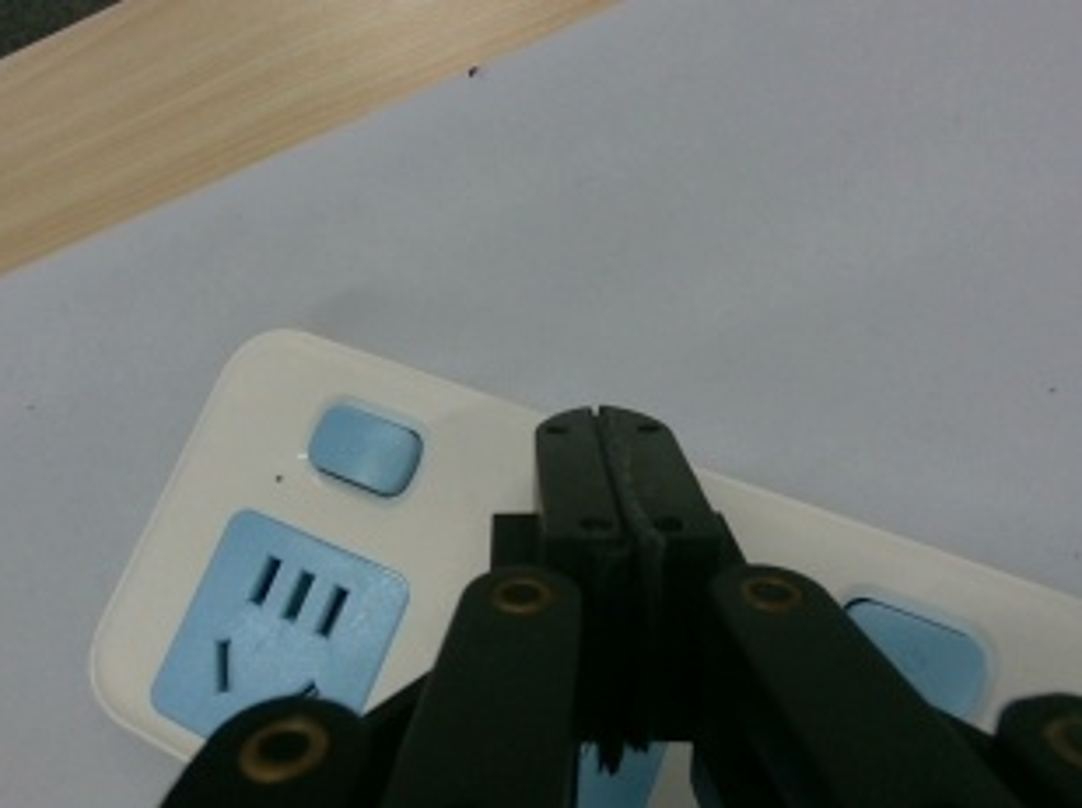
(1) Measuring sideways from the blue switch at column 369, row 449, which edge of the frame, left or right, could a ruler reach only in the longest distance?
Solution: Right
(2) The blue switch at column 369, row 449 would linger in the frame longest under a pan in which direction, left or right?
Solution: Left
